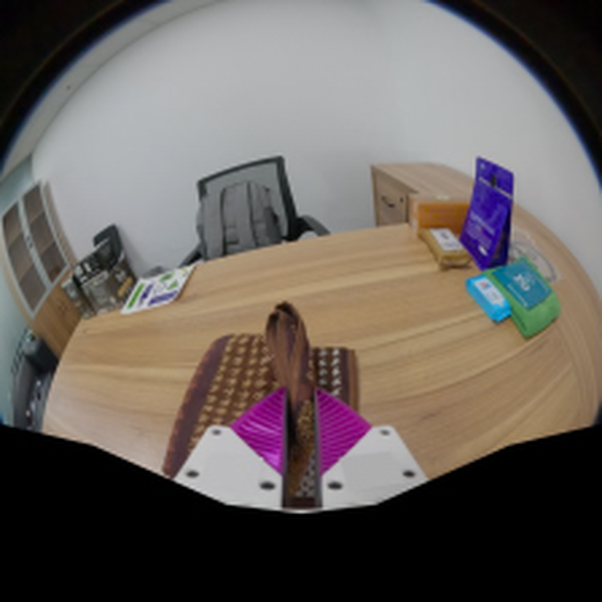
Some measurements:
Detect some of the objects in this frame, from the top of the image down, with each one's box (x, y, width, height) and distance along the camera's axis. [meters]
1. black office chair: [180, 156, 151, 110]; 0.899 m
2. wooden drawer cabinet: [371, 164, 102, 62]; 0.849 m
3. gray backpack: [196, 180, 86, 81]; 0.832 m
4. orange box: [408, 194, 62, 42]; 0.390 m
5. black office chair: [94, 226, 30, 43]; 1.354 m
6. brown snack package: [419, 228, 51, 41]; 0.346 m
7. white green booklet: [121, 266, 73, 48]; 0.478 m
8. blue packet: [465, 277, 46, 45]; 0.261 m

